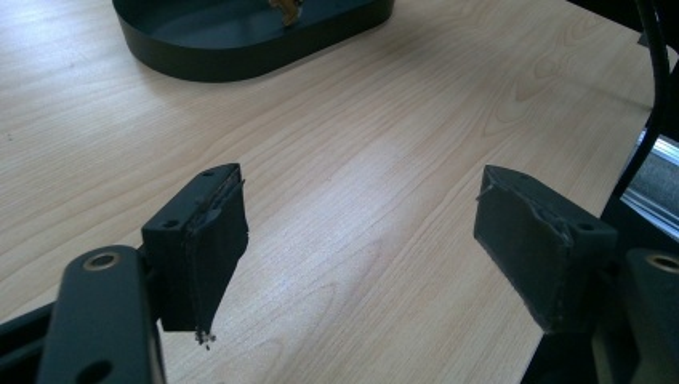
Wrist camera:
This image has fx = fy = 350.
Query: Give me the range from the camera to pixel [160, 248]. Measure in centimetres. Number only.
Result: 7.1
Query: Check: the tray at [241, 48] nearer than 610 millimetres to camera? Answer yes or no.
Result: yes
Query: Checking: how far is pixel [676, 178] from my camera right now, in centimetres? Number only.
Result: 128.3
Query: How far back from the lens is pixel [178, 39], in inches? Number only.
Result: 12.0
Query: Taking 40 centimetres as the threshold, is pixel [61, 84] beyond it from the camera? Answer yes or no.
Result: no
